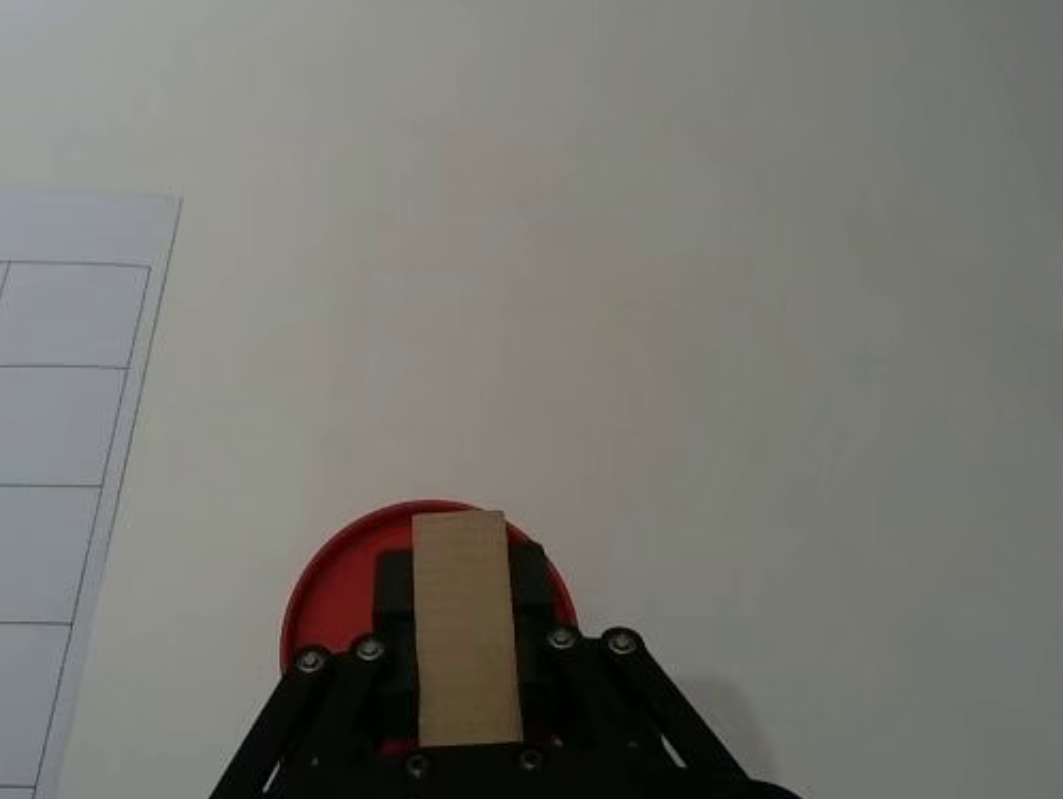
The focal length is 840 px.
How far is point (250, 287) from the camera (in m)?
0.242
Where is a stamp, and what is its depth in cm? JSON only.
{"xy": [462, 629], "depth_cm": 15.7}
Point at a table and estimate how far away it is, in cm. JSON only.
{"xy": [718, 165], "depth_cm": 26.3}
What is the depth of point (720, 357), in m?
0.235
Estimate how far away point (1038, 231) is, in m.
0.256
